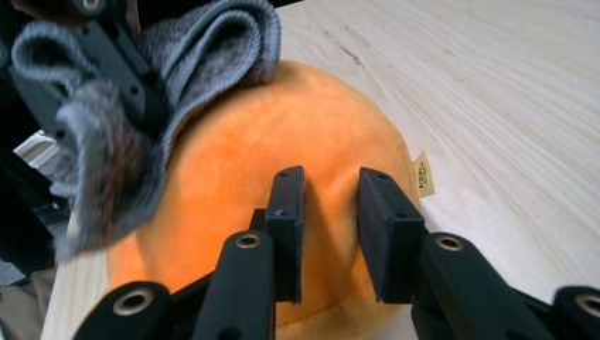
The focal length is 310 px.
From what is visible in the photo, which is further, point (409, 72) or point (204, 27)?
point (409, 72)

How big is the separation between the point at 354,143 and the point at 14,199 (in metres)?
0.448

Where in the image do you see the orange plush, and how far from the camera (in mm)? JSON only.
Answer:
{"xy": [283, 162], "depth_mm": 96}

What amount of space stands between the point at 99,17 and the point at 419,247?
0.130 m

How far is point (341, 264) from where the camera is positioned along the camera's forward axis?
91mm

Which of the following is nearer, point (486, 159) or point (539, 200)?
point (539, 200)

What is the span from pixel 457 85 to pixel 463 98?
0.060ft

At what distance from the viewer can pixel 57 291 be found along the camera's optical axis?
0.178 metres

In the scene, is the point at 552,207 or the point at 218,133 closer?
the point at 218,133

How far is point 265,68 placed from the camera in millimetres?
115

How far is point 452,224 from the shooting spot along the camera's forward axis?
0.565 ft

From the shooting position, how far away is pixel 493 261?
0.155 meters

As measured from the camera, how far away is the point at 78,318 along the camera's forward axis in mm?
166

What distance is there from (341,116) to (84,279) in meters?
0.182

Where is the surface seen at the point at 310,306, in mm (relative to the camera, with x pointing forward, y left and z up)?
(88, -3, -39)

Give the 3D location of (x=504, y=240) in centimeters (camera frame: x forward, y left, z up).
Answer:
(16.2, -10.8, -3.7)

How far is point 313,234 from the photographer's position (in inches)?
3.61

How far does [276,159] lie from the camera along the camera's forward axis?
96 mm

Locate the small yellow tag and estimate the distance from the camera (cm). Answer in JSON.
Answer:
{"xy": [423, 173], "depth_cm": 19.9}
